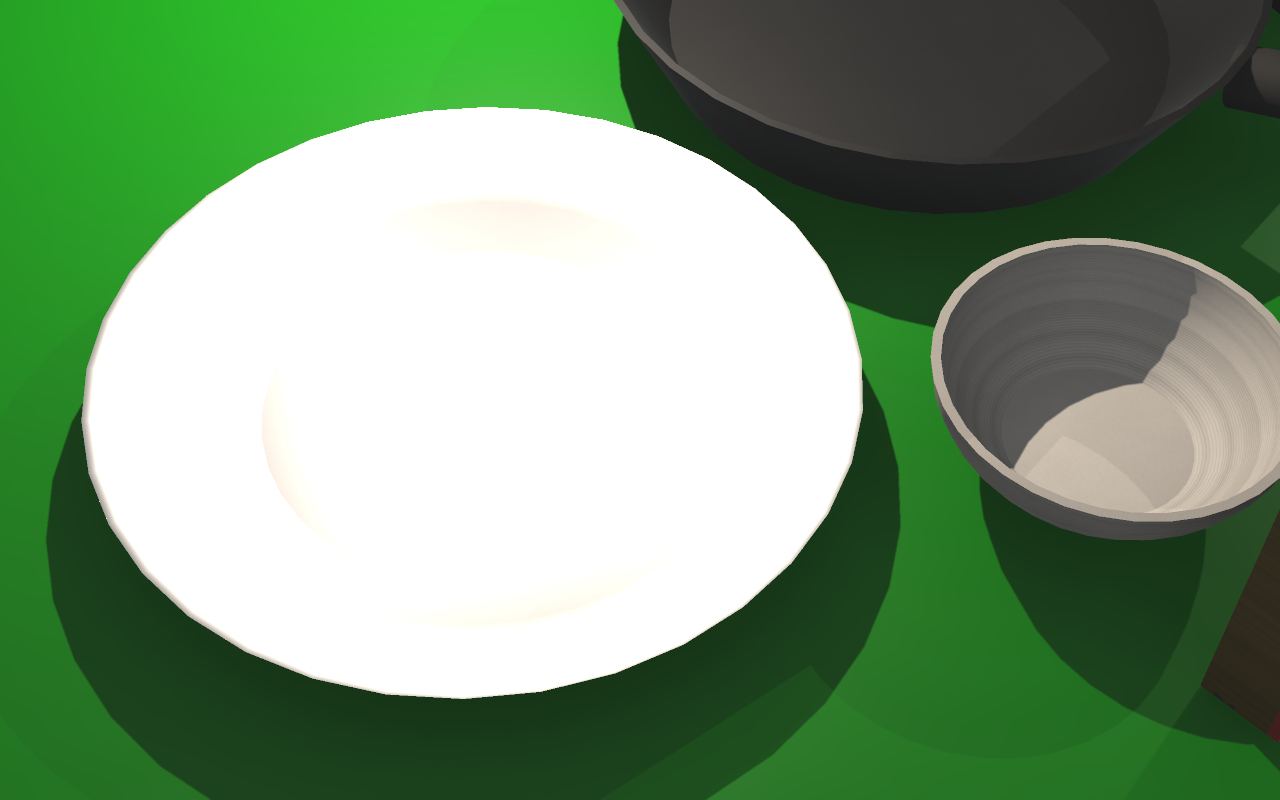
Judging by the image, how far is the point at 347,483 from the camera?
0.561 m

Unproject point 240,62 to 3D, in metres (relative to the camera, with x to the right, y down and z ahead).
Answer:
(-0.147, -0.124, 0.691)

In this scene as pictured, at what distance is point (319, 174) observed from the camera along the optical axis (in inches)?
24.59

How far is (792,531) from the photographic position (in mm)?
529

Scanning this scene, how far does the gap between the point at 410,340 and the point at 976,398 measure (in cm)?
17.8

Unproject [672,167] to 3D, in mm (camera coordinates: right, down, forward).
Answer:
(11, -77, 626)

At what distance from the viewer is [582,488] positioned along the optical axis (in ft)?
1.840

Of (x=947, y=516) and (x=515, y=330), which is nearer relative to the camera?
(x=947, y=516)

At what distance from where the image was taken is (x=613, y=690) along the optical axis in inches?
20.49

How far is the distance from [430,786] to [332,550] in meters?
0.081

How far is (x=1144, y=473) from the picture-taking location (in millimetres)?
567

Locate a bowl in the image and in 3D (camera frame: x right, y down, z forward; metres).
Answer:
(1111, 387), at (0.148, -0.004, 0.589)

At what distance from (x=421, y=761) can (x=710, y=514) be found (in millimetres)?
110

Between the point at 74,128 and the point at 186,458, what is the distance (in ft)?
0.565

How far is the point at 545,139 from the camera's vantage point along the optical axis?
63.6 centimetres

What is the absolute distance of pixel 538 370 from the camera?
0.591 meters

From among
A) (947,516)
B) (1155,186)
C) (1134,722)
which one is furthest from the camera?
(1155,186)

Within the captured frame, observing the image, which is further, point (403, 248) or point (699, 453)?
point (403, 248)
